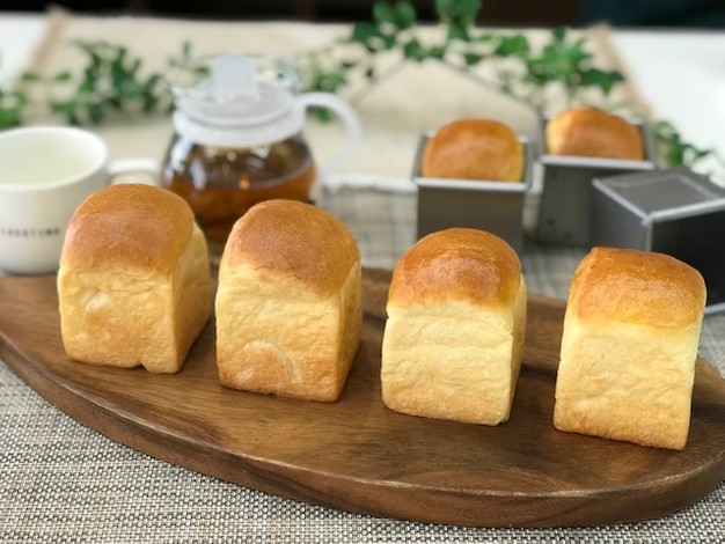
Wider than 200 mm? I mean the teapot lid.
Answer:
nope
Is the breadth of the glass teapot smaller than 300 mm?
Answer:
yep
